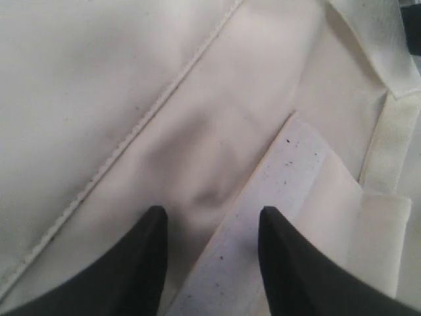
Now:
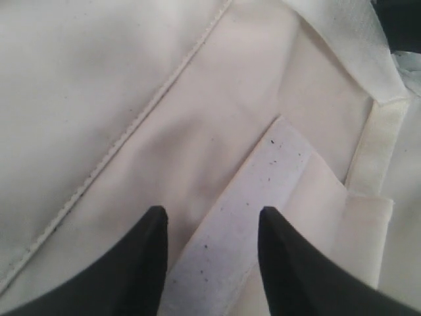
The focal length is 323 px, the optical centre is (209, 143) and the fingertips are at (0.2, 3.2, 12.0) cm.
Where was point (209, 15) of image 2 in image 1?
[224, 5]
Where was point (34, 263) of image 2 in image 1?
[29, 275]
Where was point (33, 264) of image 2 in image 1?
[28, 277]
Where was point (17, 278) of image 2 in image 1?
[11, 292]
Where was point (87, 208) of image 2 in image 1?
[88, 215]
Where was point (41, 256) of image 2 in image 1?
[37, 268]
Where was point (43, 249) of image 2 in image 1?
[39, 260]
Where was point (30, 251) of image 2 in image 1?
[25, 263]
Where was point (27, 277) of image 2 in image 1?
[21, 290]
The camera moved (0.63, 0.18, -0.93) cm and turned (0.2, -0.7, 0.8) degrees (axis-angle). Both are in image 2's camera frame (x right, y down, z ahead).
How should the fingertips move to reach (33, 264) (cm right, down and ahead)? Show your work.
Same point in image 1: (28, 277)
Lens distortion: small
With the camera's turn undone = (28, 277) rotated by (-0.2, 0.7, -0.8) degrees = (35, 280)
Shift in y = 280 − 264 = 16 px
Pixels from centre = 280 − 143 = 137 px
Depth = (focal length × move down − pixels from centre × move ahead) / shift = (323 × 0.18 − 137 × (-0.93)) / 16 = (58.14 − (-127.41)) / 16 = 185.55 / 16 = 11.6 cm
Right of the camera = (x − centre x) × depth / focal length = (33 − 209) × 11.6 / 323 = -6.3 cm
Down from the camera = (y − centre y) × depth / focal length = (264 − 143) × 11.6 / 323 = 4.3 cm
From the fingertips = (right, down, depth) − fingertips = (-6.3, 4.3, 11.6) − (0.2, 3.2, 12.0) = (-6.5, 1.1, -0.4) cm
Between the fingers? no
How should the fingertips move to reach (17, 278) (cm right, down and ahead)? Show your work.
Same point in image 1: (11, 292)
Lens distortion: small
With the camera's turn undone = (11, 292) rotated by (-0.2, 0.7, -0.8) degrees = (18, 295)
Shift in y = 295 − 278 = 17 px
Pixels from centre = 295 − 143 = 152 px
Depth = (focal length × move down − pixels from centre × move ahead) / shift = (323 × 0.18 − 152 × (-0.93)) / 17 = (58.14 − (-141.36)) / 17 = 199.5 / 17 = 11.7 cm
Right of the camera = (x − centre x) × depth / focal length = (17 − 209) × 11.7 / 323 = -7.0 cm
Down from the camera = (y − centre y) × depth / focal length = (278 − 143) × 11.7 / 323 = 4.9 cm
From the fingertips = (right, down, depth) − fingertips = (-7.0, 4.9, 11.7) − (0.2, 3.2, 12.0) = (-7.2, 1.7, -0.3) cm
Between the fingers? no
